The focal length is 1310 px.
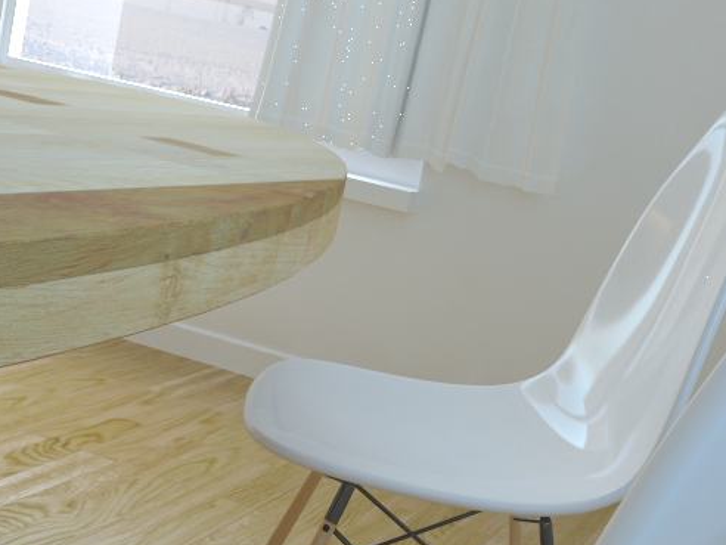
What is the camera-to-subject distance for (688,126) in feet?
9.21

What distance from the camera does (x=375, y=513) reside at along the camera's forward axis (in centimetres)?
249

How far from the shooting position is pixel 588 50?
9.45ft

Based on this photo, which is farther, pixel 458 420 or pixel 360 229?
pixel 360 229

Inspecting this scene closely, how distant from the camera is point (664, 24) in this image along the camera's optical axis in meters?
2.81

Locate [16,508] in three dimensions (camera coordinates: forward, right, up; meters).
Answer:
(2.21, -0.57, -0.39)

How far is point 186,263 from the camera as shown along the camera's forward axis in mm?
842

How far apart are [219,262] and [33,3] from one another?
9.40ft

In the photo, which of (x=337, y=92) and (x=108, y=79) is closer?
(x=337, y=92)

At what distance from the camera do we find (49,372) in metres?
2.99

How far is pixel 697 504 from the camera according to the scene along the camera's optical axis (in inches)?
16.2

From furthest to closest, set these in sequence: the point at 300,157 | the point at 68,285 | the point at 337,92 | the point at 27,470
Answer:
the point at 337,92 > the point at 27,470 > the point at 300,157 > the point at 68,285

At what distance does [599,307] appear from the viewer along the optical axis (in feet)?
5.13

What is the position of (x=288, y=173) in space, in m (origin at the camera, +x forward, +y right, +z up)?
(1.21, -0.07, 0.09)

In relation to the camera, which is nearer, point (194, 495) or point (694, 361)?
point (694, 361)

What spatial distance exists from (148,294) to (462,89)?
2137 millimetres

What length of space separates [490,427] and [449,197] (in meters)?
1.57

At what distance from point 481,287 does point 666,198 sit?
5.00 ft

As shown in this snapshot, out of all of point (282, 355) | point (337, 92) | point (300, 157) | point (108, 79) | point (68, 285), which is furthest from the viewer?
point (108, 79)

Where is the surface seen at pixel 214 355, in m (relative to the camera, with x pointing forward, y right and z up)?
(3.31, -0.37, -0.21)

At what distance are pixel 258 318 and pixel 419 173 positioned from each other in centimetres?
54

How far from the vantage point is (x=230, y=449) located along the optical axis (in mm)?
2699

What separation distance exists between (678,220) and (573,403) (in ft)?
0.80
